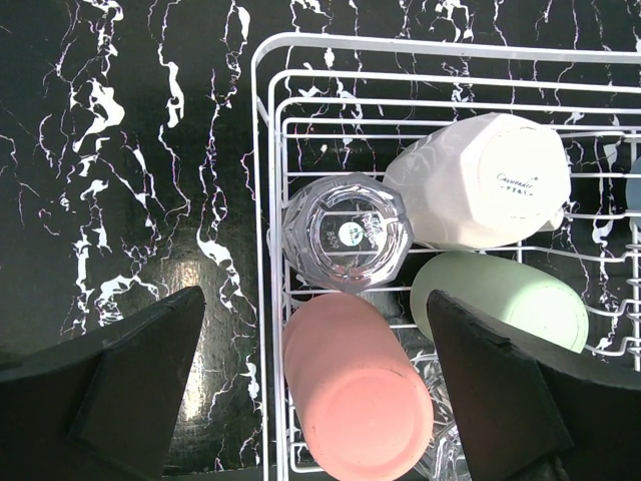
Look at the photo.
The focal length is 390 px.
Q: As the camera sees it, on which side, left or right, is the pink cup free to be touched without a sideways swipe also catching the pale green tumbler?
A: left
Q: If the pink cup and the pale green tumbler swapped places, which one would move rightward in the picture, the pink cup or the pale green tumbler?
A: the pink cup
